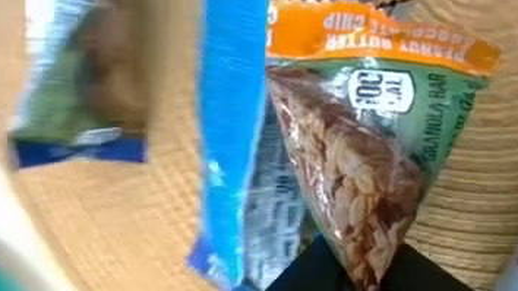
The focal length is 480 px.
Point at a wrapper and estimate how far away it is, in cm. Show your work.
Location: (82, 108)
Opposite edges: (27, 36), (138, 36)
Apparent size = 138 − 27 = 111 px
Real size ≈ 2.9 cm
Distance from the camera = focal length × real size ÷ apparent size = 480 × 2.9 ÷ 111 = 12.5 cm
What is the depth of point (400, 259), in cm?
8.8
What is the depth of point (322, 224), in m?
0.085
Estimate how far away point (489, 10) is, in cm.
11.0
